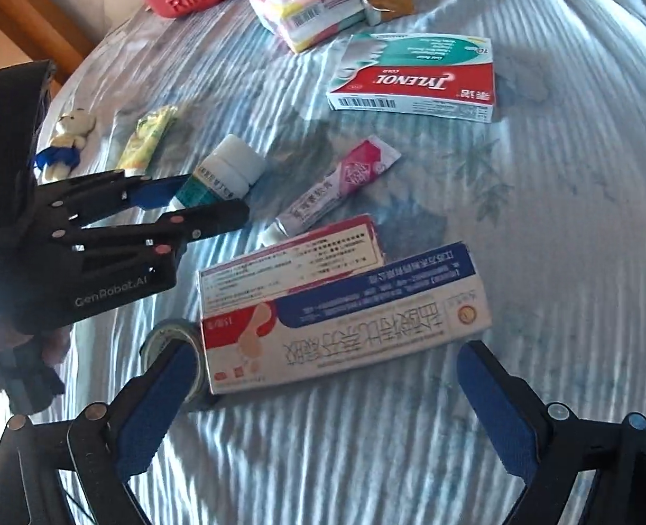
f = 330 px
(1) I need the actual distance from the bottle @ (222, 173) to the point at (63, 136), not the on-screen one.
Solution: 32.0 centimeters
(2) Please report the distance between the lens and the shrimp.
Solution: I don't see a shrimp.
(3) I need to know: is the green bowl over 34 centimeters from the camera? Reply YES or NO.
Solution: No green bowl in view, so I can't say.
